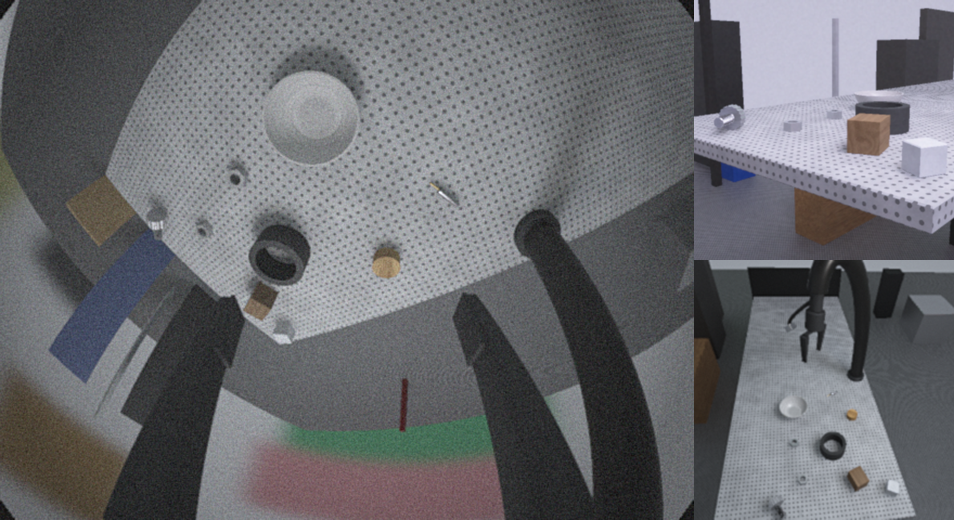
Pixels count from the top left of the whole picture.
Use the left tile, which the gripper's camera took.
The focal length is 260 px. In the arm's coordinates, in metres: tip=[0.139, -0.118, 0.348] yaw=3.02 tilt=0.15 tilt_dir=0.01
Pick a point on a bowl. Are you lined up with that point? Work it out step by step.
Bowl: at (310, 118)
Where the gripper would land: (378, 142)
Error right in the image ≈ -0.091 m
Error up in the image ≈ 0.034 m
Image right, in the arm's axes = (cos(yaw), sin(yaw)) = (cos(3.02), sin(3.02)) = (-0.993, 0.121)
Image up, in the arm's axes = (-sin(yaw), cos(yaw)) = (-0.121, -0.993)
Move = error right * image right + error up * image up = -0.091 * (-0.993, 0.121) + 0.034 * (-0.121, -0.993) = (0.086, -0.045) m
Target = tip + move = (0.139, -0.118) + (0.086, -0.045) = (0.225, -0.163) m
Length of the move = sqrt(0.086^2 + (-0.045)^2) = 0.097 m
Lined up (within 0.02 m)? 0.097 >= 0.02, so no
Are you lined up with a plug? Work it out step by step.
Plug: at (446, 195)
Where the gripper would land: (378, 142)
Error right in the image ≈ 0.102 m
Error up in the image ≈ -0.065 m
Image right, in the arm's axes = (cos(yaw), sin(yaw)) = (cos(3.02), sin(3.02)) = (-0.993, 0.121)
Image up, in the arm's axes = (-sin(yaw), cos(yaw)) = (-0.121, -0.993)
Move = error right * image right + error up * image up = 0.102 * (-0.993, 0.121) + (-0.065) * (-0.121, -0.993) = (-0.093, 0.077) m
Target = tip + move = (0.139, -0.118) + (-0.093, 0.077) = (0.046, -0.041) m
Length of the move = sqrt((-0.093)^2 + 0.077^2) = 0.121 m
Lined up (within 0.02 m)? 0.121 >= 0.02, so no
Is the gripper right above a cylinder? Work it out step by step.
Cylinder: at (386, 262)
Where the gripper would land: (378, 142)
Error right in the image ≈ 0.025 m
Error up in the image ≈ -0.188 m
Image right, in the arm's axes = (cos(yaw), sin(yaw)) = (cos(3.02), sin(3.02)) = (-0.993, 0.121)
Image up, in the arm's axes = (-sin(yaw), cos(yaw)) = (-0.121, -0.993)
Move = error right * image right + error up * image up = 0.025 * (-0.993, 0.121) + (-0.188) * (-0.121, -0.993) = (-0.002, 0.190) m
Target = tip + move = (0.139, -0.118) + (-0.002, 0.190) = (0.137, 0.072) m
Length of the move = sqrt((-0.002)^2 + 0.190^2) = 0.190 m
Lined up (within 0.02 m)? 0.190 >= 0.02, so no
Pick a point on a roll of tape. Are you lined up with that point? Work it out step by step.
Roll of tape: at (275, 266)
Where the gripper would land: (378, 142)
Error right in the image ≈ -0.181 m
Error up in the image ≈ -0.229 m
Image right, in the arm's axes = (cos(yaw), sin(yaw)) = (cos(3.02), sin(3.02)) = (-0.993, 0.121)
Image up, in the arm's axes = (-sin(yaw), cos(yaw)) = (-0.121, -0.993)
Move = error right * image right + error up * image up = -0.181 * (-0.993, 0.121) + (-0.229) * (-0.121, -0.993) = (0.207, 0.205) m
Target = tip + move = (0.139, -0.118) + (0.207, 0.205) = (0.346, 0.087) m
Length of the move = sqrt(0.207^2 + 0.205^2) = 0.291 m
Lined up (within 0.02 m)? 0.291 >= 0.02, so no
